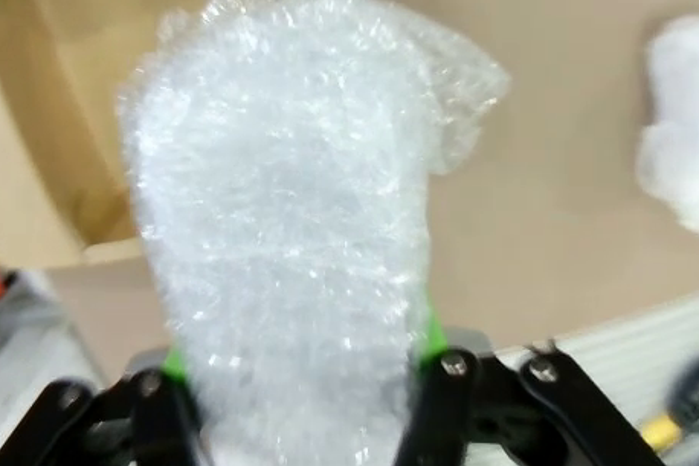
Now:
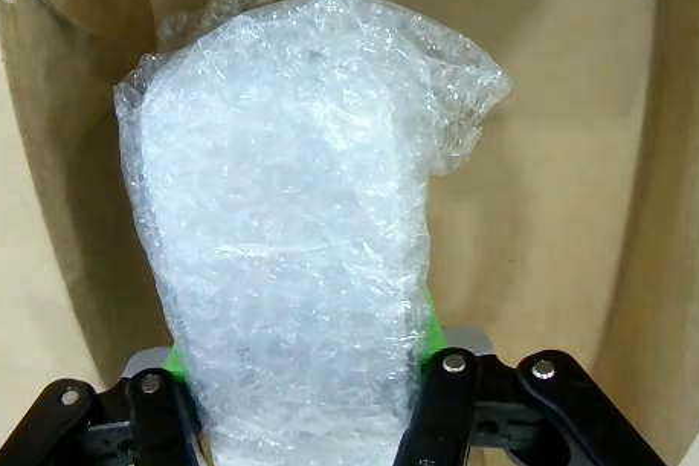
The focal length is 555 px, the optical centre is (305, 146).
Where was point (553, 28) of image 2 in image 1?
out of view
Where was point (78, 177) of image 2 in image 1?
[1, 49]
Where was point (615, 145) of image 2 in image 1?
out of view
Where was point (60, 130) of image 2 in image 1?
out of view
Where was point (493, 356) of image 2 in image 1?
on the gripper
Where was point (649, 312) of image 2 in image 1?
hidden
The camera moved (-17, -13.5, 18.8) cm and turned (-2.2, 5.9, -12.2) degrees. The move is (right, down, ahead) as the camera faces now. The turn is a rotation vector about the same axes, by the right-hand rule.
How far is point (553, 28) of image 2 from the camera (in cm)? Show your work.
Match in image 1: out of view, so can't triangulate
Depth by eye ≈ 17.2 cm
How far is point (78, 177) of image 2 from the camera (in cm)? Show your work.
Match in image 1: (1, 49)
Lens distortion: too large to triangulate
Depth by eye ≈ 13.0 cm
